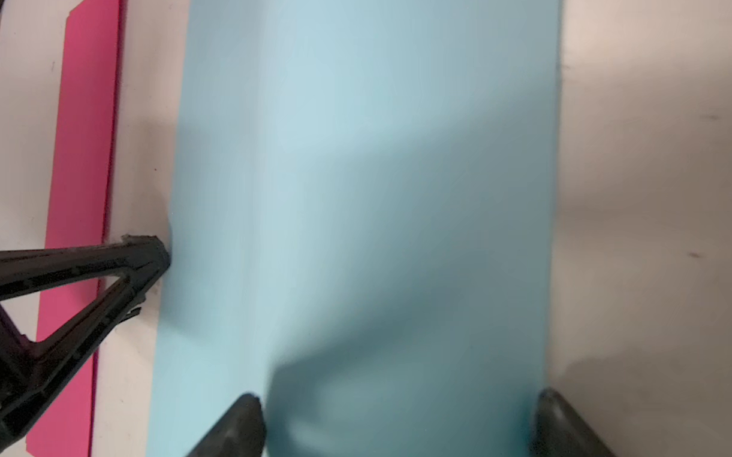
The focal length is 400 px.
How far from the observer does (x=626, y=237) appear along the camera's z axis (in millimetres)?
87

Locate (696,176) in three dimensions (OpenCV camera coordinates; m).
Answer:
(0.069, -0.010, 0.078)

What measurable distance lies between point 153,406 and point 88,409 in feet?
0.235

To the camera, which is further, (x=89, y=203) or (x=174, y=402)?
(x=89, y=203)

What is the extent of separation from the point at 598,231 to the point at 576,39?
4.3cm

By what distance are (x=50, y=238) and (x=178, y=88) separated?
17.8 centimetres

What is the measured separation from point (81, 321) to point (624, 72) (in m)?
0.220

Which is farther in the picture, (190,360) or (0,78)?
(0,78)

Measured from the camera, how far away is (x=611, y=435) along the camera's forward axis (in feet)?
0.293

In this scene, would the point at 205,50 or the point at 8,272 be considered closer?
the point at 8,272

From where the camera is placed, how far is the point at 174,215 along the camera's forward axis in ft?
0.662

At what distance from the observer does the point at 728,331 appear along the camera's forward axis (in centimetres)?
7.6

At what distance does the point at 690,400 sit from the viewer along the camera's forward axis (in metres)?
0.080

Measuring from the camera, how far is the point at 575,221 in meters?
0.093

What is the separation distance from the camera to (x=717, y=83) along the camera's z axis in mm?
76

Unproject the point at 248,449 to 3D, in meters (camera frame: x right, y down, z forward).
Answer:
(-0.026, 0.045, 0.098)

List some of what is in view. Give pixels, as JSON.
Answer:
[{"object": "paper", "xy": [377, 76]}]

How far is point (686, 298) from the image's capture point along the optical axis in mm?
80
